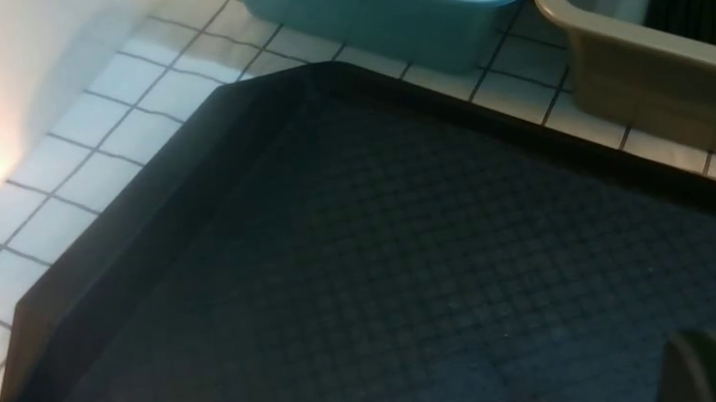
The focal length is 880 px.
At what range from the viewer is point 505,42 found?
58.7 cm

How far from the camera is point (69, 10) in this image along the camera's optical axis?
20.52 inches

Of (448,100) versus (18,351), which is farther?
(448,100)

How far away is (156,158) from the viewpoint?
1.609 feet

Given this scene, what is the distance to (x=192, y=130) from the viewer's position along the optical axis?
0.500 metres

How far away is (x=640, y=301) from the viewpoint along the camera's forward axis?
446 millimetres

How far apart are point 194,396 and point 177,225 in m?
0.099

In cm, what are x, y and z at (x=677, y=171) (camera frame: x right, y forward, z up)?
(18.0, 48.8, 1.7)

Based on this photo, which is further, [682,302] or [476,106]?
[476,106]

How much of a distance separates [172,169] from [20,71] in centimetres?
10.3

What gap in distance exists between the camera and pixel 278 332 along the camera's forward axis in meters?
0.443

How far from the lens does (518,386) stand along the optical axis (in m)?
0.419

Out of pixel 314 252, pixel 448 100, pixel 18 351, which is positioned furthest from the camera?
pixel 448 100

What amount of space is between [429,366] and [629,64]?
198 mm

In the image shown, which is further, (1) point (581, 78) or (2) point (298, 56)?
(2) point (298, 56)

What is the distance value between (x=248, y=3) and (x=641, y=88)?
267 mm

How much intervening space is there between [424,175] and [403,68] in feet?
0.314

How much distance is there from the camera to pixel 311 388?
0.422 meters

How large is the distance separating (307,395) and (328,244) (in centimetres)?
9.0

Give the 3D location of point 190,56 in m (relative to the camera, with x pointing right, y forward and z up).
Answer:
(-0.111, 0.584, 0.096)

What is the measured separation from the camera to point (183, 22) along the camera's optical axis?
0.608 metres

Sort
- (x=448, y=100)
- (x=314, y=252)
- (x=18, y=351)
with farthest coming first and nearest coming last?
(x=448, y=100) > (x=314, y=252) > (x=18, y=351)

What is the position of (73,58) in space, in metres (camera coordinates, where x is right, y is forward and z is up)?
(-0.173, 0.543, 0.087)
